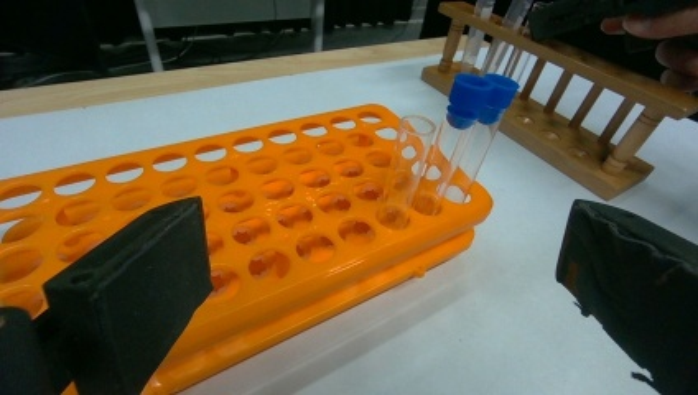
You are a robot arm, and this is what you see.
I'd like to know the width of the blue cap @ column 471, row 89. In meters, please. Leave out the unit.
0.015
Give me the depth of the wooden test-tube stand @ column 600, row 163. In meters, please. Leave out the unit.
0.309
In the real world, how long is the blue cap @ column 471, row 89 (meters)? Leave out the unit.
0.022
